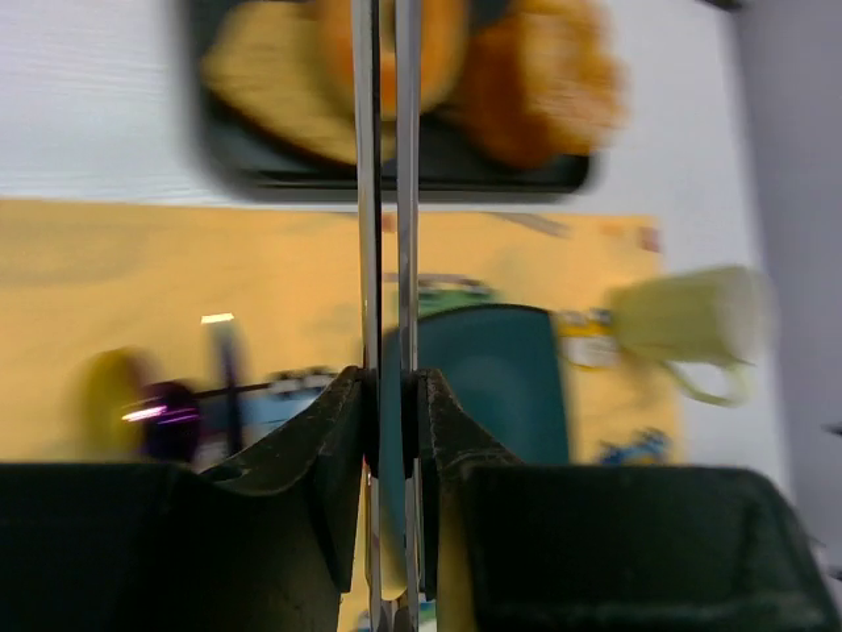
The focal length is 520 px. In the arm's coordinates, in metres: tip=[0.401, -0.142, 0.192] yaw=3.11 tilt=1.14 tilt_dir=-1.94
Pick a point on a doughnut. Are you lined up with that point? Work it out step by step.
Doughnut: at (434, 26)
Spot straight below the gripper: (220, 386)
Offset right in the image ≈ 0.084 m
Offset up in the image ≈ 0.206 m
Image right, in the arm's axes = (cos(yaw), sin(yaw)) = (cos(3.11), sin(3.11)) = (-1.000, 0.032)
Image up, in the arm's axes = (-sin(yaw), cos(yaw)) = (-0.032, -1.000)
Move = offset right · image right + offset up · image up = 0.084 · (-1.000, 0.032) + 0.206 · (-0.032, -1.000) = (-0.091, -0.203) m
Goal = tip + move = (0.401, -0.142) + (-0.091, -0.203) = (0.310, -0.345) m
Length of the move = √((-0.091)² + (-0.203)²) = 0.222 m
Lined up (within 0.02 m)? 0.222 ≥ 0.02, so no
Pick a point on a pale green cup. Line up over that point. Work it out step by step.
Pale green cup: at (708, 316)
Spot straight below the gripper: (220, 386)
Offset right in the image ≈ 0.333 m
Offset up in the image ≈ 0.058 m
Image right, in the arm's axes = (cos(yaw), sin(yaw)) = (cos(3.11), sin(3.11)) = (-1.000, 0.032)
Image up, in the arm's axes = (-sin(yaw), cos(yaw)) = (-0.032, -1.000)
Move = offset right · image right + offset up · image up = 0.333 · (-1.000, 0.032) + 0.058 · (-0.032, -1.000) = (-0.335, -0.047) m
Goal = tip + move = (0.401, -0.142) + (-0.335, -0.047) = (0.066, -0.189) m
Length of the move = √((-0.335)² + (-0.047)²) = 0.338 m
Lined up to begin with (within 0.02 m)? 0.338 ≥ 0.02, so no
